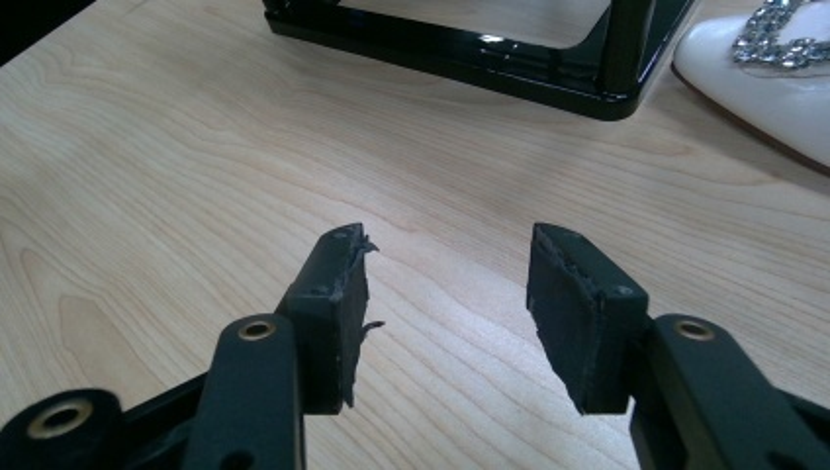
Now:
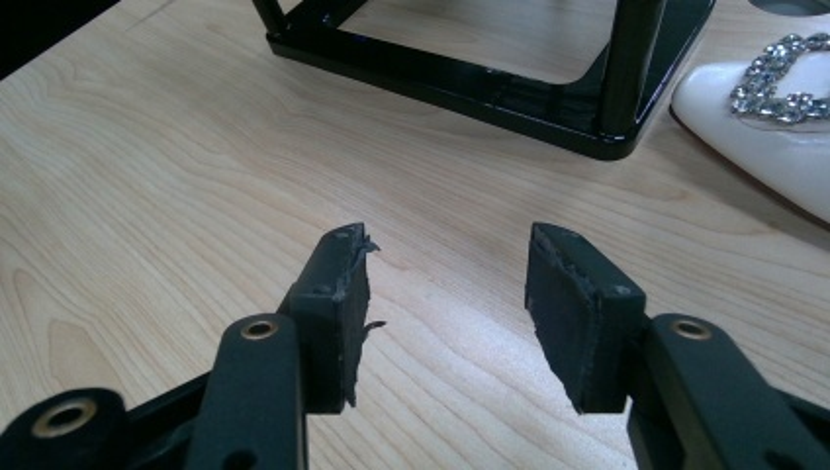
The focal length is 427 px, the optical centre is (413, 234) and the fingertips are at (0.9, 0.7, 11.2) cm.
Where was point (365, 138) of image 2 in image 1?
[367, 108]
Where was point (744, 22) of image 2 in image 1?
out of view
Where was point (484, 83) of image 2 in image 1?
[485, 50]
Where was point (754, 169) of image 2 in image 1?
[757, 119]
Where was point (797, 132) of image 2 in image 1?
[800, 77]
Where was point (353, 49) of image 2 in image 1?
[352, 24]
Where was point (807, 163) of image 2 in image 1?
[811, 110]
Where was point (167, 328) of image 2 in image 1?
[178, 298]
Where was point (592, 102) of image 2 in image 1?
[593, 65]
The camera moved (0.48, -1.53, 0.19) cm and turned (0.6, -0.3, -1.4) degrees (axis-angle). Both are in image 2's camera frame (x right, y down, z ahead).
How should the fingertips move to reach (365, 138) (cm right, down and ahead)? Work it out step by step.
Match in image 1: (367, 108)
Lens distortion: small
Corrected for the turn = (367, 108) rotated by (-0.6, 0.3, 1.4) degrees = (372, 112)
Disparity in y = 112 - 138 = -26 px
Pixels from centre = 112 - 234 = -122 px
Depth = (focal length * move down - pixels from centre * move ahead) / disparity = (427 * (-1.53) - (-122) * 0.19) / (-26) = (-653.31 - (-23.18)) / (-26) = -630.13 / (-26) = 24.2 cm
Right of the camera = (x - centre x) * depth / focal length = (365 - 413) * 24.2 / 427 = -2.7 cm
Down from the camera = (y - centre y) * depth / focal length = (138 - 234) * 24.2 / 427 = -5.4 cm
From the fingertips = (right, down, depth) - fingertips = (-2.7, -5.4, 24.2) - (0.9, 0.7, 11.2) = (-3.6, -6.1, 13.0) cm
Between the fingers? no
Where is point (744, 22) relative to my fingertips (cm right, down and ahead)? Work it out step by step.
Match in image 1: out of view, so can't triangulate
Depth by eye: about 23.4 cm
Right of the camera: about 18.3 cm
Down from the camera: about -11.7 cm
From the fingertips = (right, down, depth) - fingertips = (18.3, -11.7, 23.4) - (0.9, 0.7, 11.2) = (17.4, -12.4, 12.2) cm
Between the fingers? no
